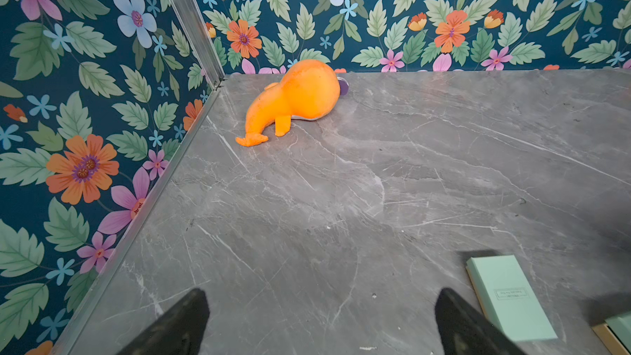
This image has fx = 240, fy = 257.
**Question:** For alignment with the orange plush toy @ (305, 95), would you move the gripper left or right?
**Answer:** Hmm, left.

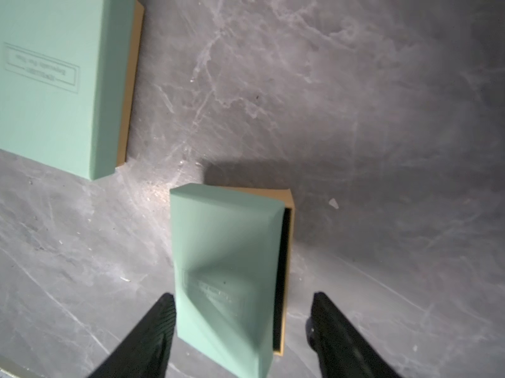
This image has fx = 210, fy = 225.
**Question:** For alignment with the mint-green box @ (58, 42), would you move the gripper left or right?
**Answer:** Hmm, left.

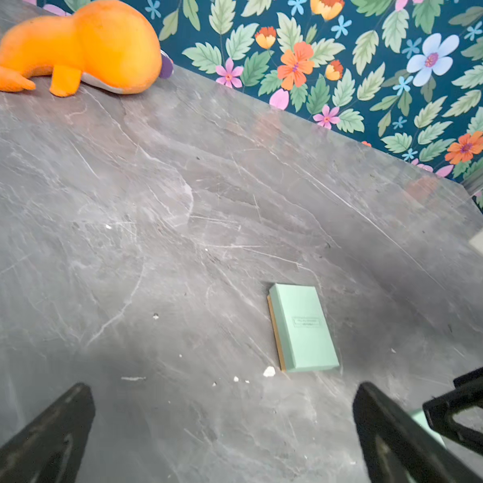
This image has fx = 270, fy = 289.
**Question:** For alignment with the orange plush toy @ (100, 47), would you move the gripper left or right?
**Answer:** Hmm, left.

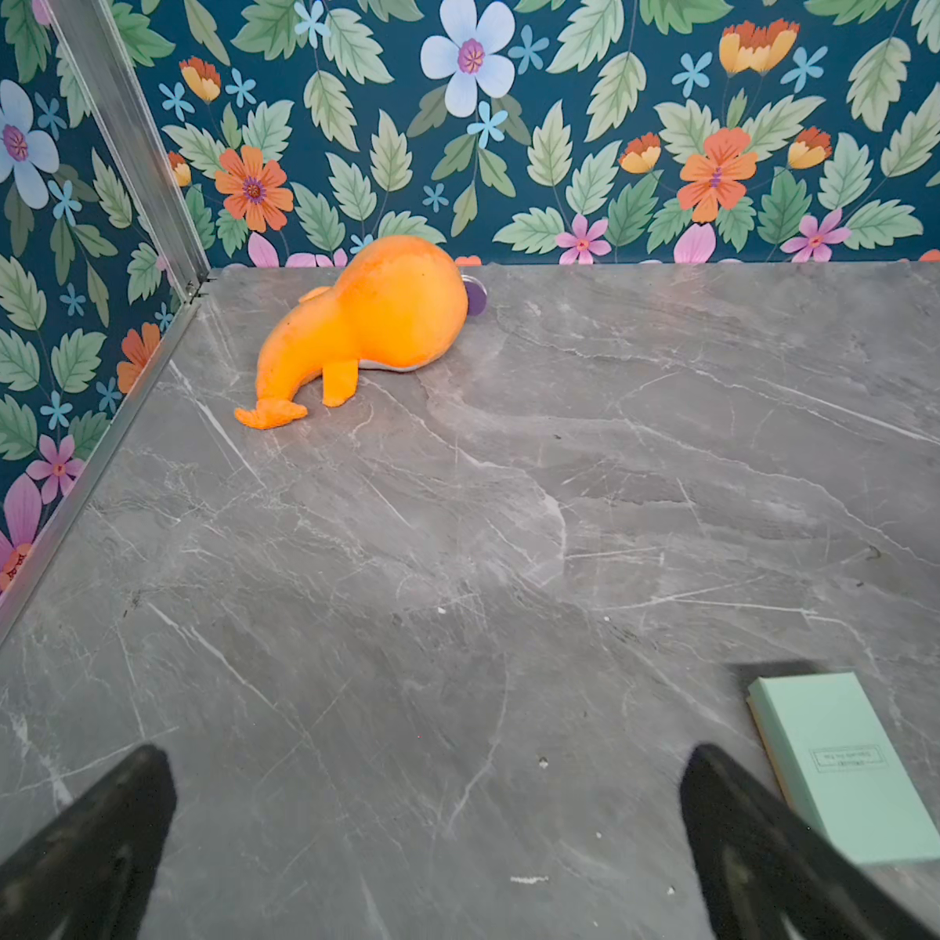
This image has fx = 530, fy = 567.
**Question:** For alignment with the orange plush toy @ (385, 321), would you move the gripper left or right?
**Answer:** Hmm, left.

